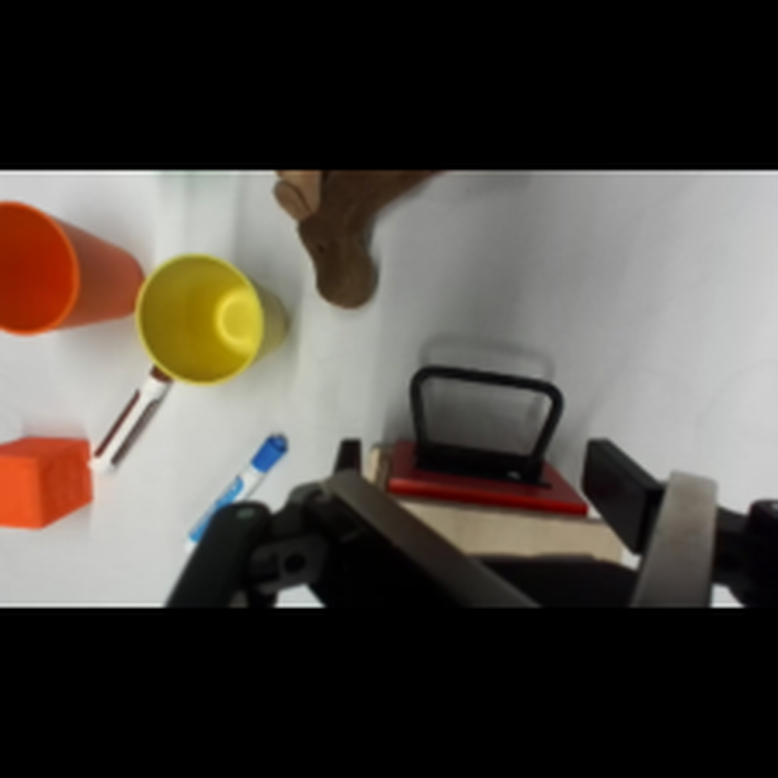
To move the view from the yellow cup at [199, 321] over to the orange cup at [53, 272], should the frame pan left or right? left
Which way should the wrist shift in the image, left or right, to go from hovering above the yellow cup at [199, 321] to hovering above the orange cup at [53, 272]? left
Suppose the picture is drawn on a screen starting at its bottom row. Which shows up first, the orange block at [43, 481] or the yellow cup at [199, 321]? the orange block
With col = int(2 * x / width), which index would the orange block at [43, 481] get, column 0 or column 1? column 0
